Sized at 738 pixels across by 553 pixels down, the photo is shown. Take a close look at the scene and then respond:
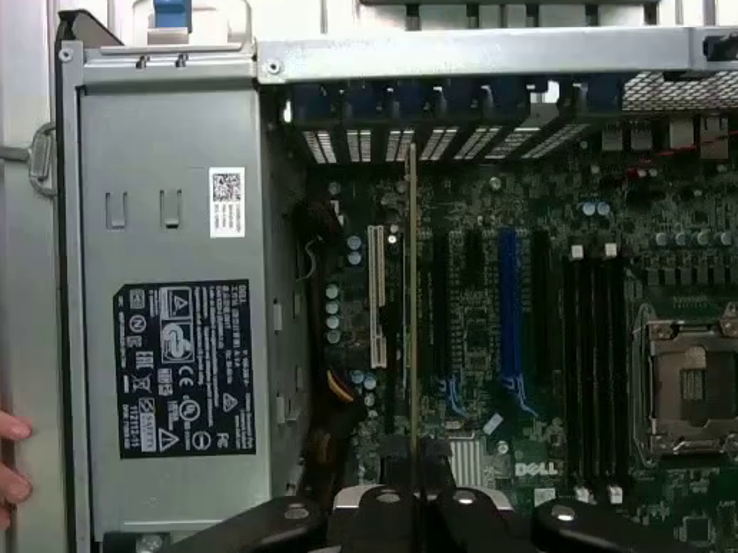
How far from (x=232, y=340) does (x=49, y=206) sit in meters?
0.236

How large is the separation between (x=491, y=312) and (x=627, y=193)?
115mm

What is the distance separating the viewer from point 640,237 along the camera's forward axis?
35.6 centimetres

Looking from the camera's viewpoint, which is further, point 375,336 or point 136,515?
point 375,336

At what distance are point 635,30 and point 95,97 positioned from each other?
0.660 ft

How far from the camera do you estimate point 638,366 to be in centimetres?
35.6

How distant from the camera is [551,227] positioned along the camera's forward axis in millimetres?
357

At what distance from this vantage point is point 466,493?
0.351ft

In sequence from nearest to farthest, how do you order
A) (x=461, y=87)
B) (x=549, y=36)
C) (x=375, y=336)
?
(x=549, y=36) < (x=461, y=87) < (x=375, y=336)

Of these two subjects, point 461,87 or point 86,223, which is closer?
point 86,223

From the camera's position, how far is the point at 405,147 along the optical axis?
0.305 meters

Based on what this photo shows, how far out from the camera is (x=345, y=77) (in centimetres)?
20.6

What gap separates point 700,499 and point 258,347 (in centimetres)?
31.6

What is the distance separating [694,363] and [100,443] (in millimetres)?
338

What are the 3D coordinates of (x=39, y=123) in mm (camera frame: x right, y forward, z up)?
(-217, 367, 101)

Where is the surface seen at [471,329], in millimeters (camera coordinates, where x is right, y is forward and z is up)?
(65, 358, -33)

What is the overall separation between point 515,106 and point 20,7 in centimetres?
33.5

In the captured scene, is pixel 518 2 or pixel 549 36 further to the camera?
pixel 518 2

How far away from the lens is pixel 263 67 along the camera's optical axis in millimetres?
203

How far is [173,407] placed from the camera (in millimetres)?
210

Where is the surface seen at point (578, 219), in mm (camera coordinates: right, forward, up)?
(134, 356, 37)

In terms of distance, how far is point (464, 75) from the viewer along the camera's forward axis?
8.11 inches

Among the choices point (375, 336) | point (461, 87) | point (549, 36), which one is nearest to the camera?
point (549, 36)
